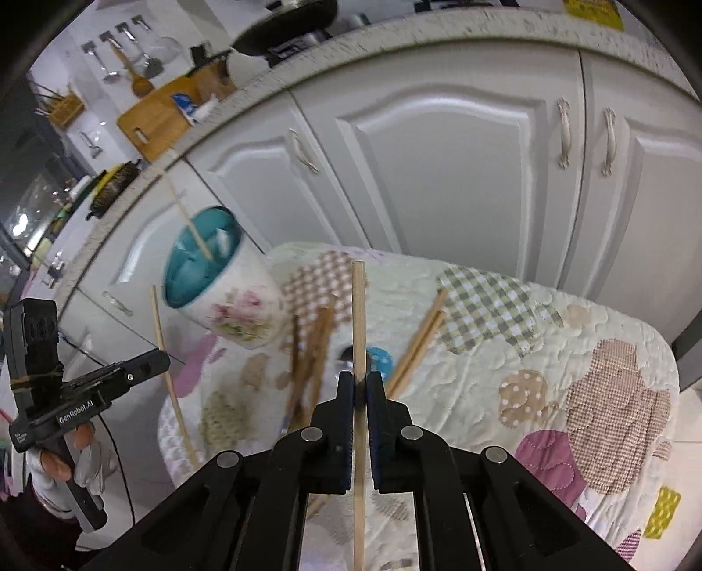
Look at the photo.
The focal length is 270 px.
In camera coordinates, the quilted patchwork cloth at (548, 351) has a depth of 0.184 meters.
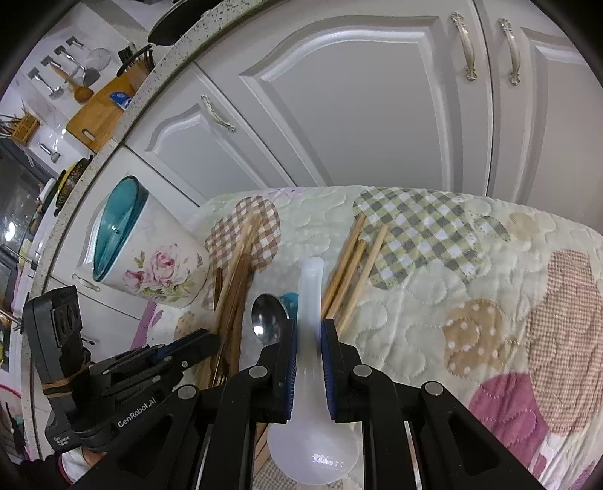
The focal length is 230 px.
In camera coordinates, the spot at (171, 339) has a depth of 0.246 meters.
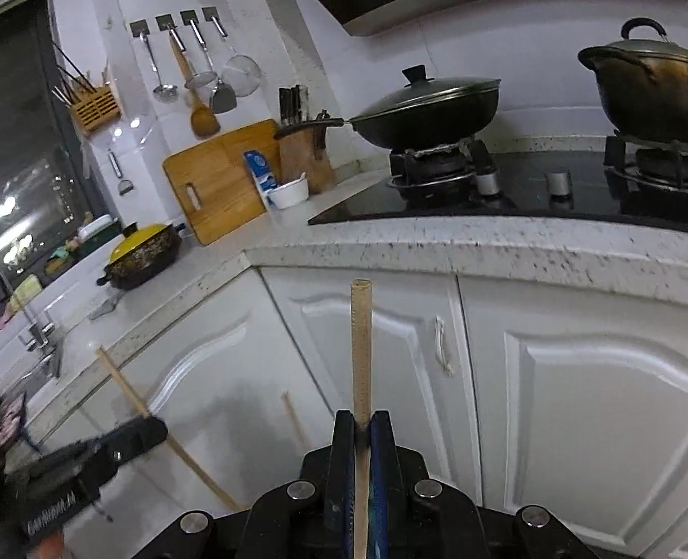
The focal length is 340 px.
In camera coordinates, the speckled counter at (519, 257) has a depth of 0.311 meters.
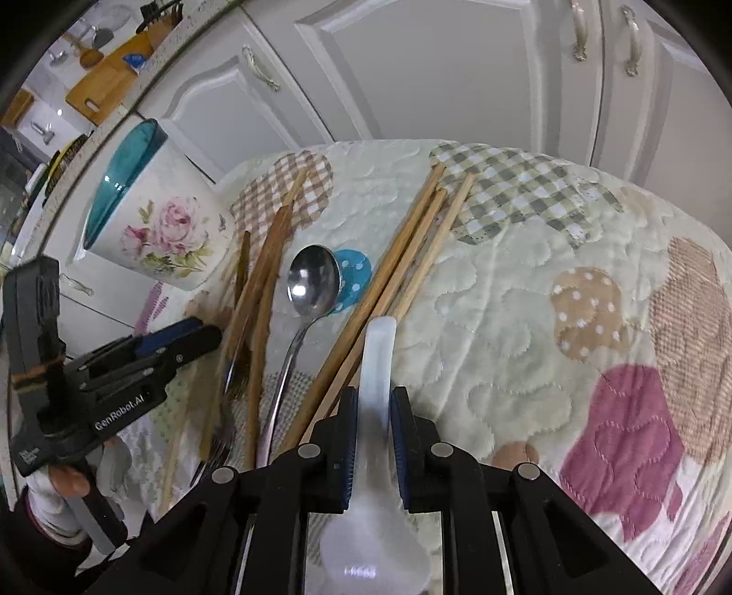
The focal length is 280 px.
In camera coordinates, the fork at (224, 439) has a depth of 0.155 meters.
